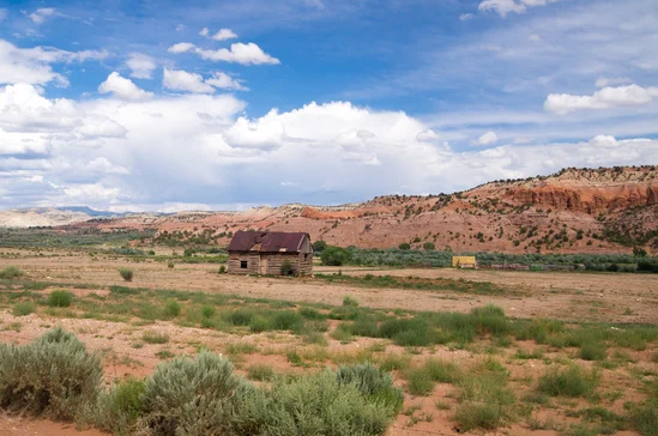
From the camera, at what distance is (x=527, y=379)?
34.9 feet

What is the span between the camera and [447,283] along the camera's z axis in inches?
1598

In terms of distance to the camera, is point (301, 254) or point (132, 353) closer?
point (132, 353)

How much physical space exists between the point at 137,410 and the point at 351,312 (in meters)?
15.1

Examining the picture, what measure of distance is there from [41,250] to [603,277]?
217ft

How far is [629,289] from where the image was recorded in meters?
39.2

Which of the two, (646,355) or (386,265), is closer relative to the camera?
(646,355)

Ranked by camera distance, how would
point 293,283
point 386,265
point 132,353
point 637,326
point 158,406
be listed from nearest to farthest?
1. point 158,406
2. point 132,353
3. point 637,326
4. point 293,283
5. point 386,265

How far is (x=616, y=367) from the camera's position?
12.1 m

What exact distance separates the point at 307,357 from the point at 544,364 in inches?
200

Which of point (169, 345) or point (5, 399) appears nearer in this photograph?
point (5, 399)

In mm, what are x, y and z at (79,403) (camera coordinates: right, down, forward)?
(-3212, 2387, 7237)

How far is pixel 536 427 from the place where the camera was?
7.94 meters

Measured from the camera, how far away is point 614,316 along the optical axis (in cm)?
2516

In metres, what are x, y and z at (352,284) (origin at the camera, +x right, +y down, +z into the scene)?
(1.67, 4.67, 39.68)

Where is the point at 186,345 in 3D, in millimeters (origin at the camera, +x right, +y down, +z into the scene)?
(-3332, 2984, 13162)

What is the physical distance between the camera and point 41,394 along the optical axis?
7.40m

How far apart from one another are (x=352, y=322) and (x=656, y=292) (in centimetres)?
2768

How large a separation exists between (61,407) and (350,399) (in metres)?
3.86

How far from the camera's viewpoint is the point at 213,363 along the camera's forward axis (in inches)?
270

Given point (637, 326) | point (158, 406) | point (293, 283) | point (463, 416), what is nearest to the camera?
point (158, 406)

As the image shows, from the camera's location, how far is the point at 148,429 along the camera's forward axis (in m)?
6.44

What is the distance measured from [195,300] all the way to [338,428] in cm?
2007
